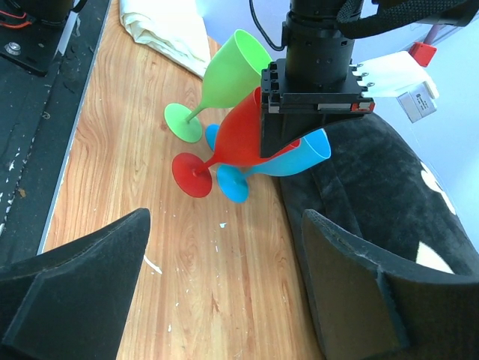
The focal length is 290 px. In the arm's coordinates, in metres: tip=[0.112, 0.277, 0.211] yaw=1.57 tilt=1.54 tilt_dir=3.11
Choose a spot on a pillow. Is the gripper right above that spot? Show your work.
Pillow: at (375, 189)
Spot straight below the gripper: (73, 297)
Gap right in the image ~ 0.326 m
Gap up in the image ~ 0.190 m
Image right, in the arm's axes = (cos(yaw), sin(yaw)) = (cos(1.57), sin(1.57)) = (0.001, 1.000)
Image up, in the arm's axes = (-sin(yaw), cos(yaw)) = (-1.000, 0.001)
Move = gap right * image right + gap up * image up = 0.326 * (0.001, 1.000) + 0.190 * (-1.000, 0.001) = (-0.190, 0.326) m
Target = tip + move = (0.112, 0.277) + (-0.190, 0.326) = (-0.078, 0.603) m
Length of the move = sqrt((-0.190)**2 + 0.326**2) = 0.377 m
Lined up (within 0.02 m)? 0.377 >= 0.02, so no
